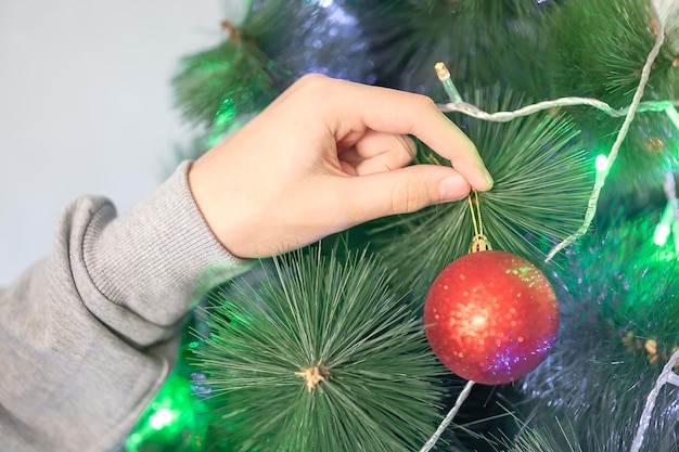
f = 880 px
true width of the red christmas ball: 60 millimetres
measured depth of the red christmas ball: 390 millimetres
